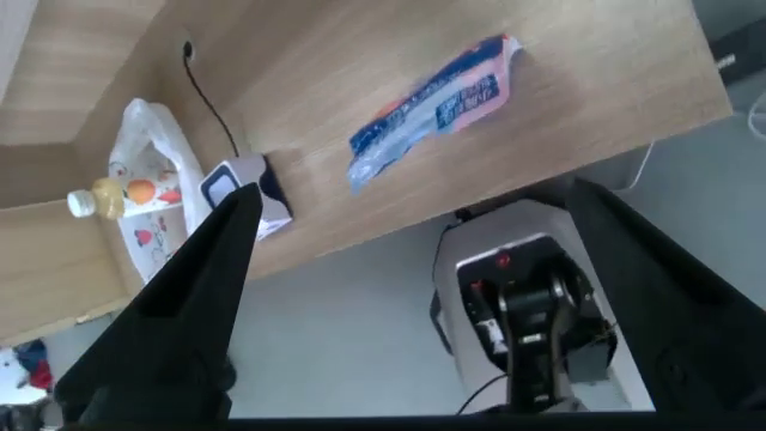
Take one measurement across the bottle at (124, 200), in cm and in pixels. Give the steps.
True size ≈ 6.3 cm
Opposite edges: (120, 177), (127, 216)
Size in pixels = √((127 - 120)² + (216 - 177)²) = 40 px
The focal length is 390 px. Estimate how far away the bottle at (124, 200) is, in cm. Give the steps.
Depth = focal length · true size / size in pixels = 390 · 6.3 / 40 = 61.4 cm
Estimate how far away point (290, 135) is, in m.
0.55
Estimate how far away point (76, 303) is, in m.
0.93
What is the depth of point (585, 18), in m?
0.33
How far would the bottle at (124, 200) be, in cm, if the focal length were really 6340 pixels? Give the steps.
Depth = focal length · true size / size in pixels = 6340 · 6.3 / 40 = 998.5 cm
